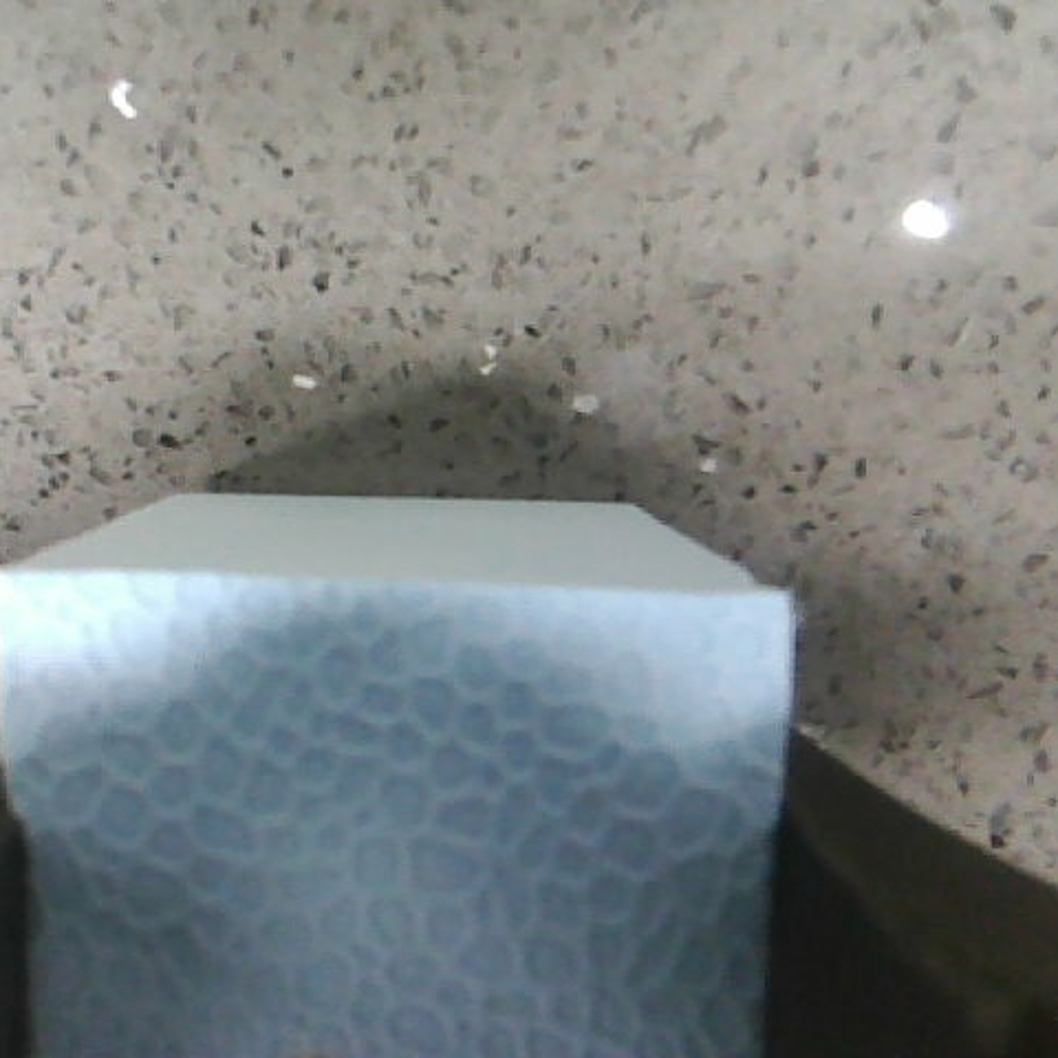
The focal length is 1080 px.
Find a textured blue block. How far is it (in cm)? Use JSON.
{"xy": [347, 816], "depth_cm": 8.2}
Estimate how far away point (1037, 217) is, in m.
0.133
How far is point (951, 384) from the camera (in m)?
0.135
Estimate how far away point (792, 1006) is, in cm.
8.1
